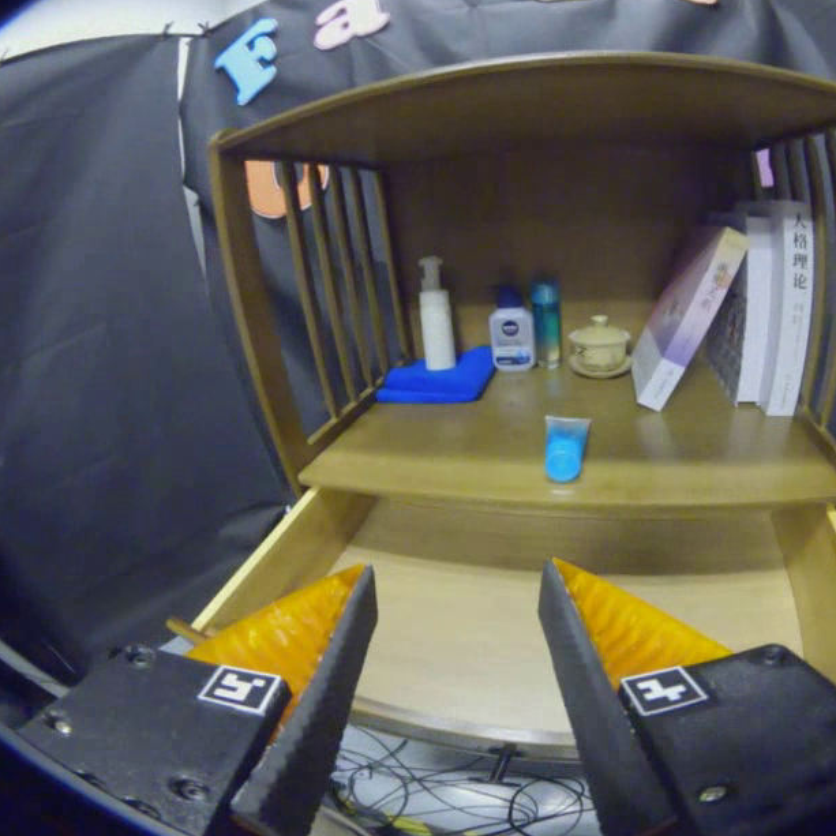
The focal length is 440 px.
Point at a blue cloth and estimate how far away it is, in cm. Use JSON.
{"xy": [416, 385], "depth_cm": 57.8}
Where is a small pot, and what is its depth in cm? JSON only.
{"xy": [598, 340], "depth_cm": 55.4}
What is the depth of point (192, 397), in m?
1.086
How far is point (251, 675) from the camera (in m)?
0.063
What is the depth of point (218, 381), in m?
1.160
